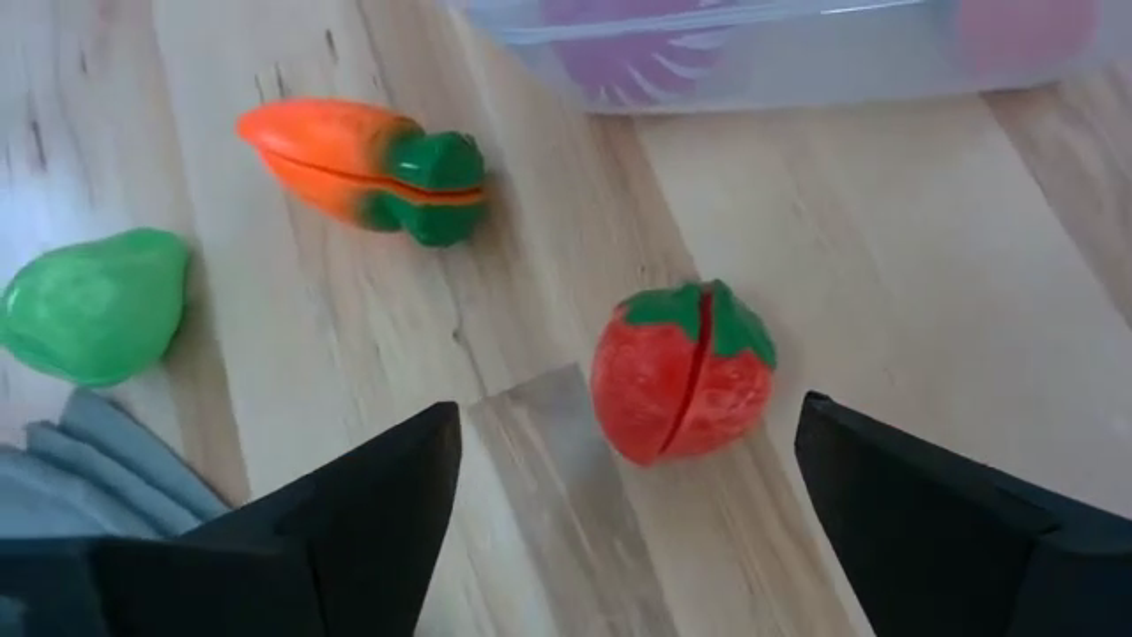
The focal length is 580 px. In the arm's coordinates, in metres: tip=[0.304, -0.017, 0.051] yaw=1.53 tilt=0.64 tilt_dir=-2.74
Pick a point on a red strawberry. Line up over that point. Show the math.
Red strawberry: pixel (681, 374)
Where the gripper would land: (649, 430)
Error right in the picture ≈ 0.009 m
Error up in the picture ≈ 0.011 m
Picture right, in the arm's axes = (cos(yaw), sin(yaw)) = (cos(1.53), sin(1.53)) = (0.041, 0.999)
Picture up, in the arm's axes = (-sin(yaw), cos(yaw)) = (-0.999, 0.041)
Move = error right × picture right + error up × picture up = 0.009 × (0.041, 0.999) + 0.011 × (-0.999, 0.041) = (-0.011, 0.009) m
New position = tip + move = (0.304, -0.017) + (-0.011, 0.009) = (0.293, -0.008) m
Distance to move = √((-0.011)² + 0.009²) = 0.014 m
Already lined up (within 0.02 m)? 0.014 < 0.02, so yes
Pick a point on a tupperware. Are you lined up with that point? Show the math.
Tupperware: pixel (780, 45)
Where the gripper would land: (649, 430)
Error right in the picture ≈ 0.035 m
Error up in the picture ≈ 0.083 m
Picture right, in the arm's axes = (cos(yaw), sin(yaw)) = (cos(1.53), sin(1.53)) = (0.041, 0.999)
Picture up, in the arm's axes = (-sin(yaw), cos(yaw)) = (-0.999, 0.041)
Move = error right × picture right + error up × picture up = 0.035 × (0.041, 0.999) + 0.083 × (-0.999, 0.041) = (-0.081, 0.038) m
New position = tip + move = (0.304, -0.017) + (-0.081, 0.038) = (0.223, 0.021) m
Distance to move = √((-0.081)² + 0.038²) = 0.089 m
Lined up (within 0.02 m)? 0.089 ≥ 0.02, so no
